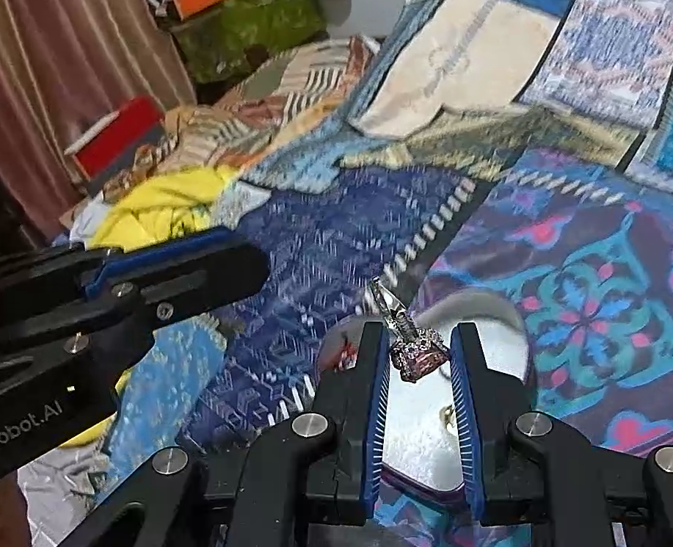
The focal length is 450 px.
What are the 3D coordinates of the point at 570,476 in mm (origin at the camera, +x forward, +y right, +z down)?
(63, 37, 35)

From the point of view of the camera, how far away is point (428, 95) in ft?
1.651

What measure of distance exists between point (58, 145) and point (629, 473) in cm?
191.6

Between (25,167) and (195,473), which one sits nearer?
(195,473)

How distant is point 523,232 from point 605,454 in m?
0.199

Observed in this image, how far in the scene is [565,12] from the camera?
0.497m

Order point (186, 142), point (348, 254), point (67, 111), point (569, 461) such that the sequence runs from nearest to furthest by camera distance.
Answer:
point (569, 461)
point (348, 254)
point (186, 142)
point (67, 111)

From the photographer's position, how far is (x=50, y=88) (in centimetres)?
141.4

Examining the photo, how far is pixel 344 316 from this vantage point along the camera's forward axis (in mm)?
261

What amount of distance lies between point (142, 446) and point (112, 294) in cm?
32.8

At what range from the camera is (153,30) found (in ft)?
5.146

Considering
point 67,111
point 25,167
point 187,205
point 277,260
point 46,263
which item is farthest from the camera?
point 67,111

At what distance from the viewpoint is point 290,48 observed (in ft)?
5.108

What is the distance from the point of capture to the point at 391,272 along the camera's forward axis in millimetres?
266

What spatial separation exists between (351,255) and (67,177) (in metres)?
1.698

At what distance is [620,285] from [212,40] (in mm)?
1648

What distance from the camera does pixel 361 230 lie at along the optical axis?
30.3 cm

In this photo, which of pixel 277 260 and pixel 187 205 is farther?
pixel 187 205

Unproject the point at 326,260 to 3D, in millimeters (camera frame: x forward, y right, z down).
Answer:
(294, -6, -8)

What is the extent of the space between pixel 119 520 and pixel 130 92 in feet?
6.338

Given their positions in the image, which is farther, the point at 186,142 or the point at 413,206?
the point at 186,142

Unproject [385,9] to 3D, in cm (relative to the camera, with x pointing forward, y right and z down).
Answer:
(148.6, 15.6, -98.4)

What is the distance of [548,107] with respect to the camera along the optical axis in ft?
1.336
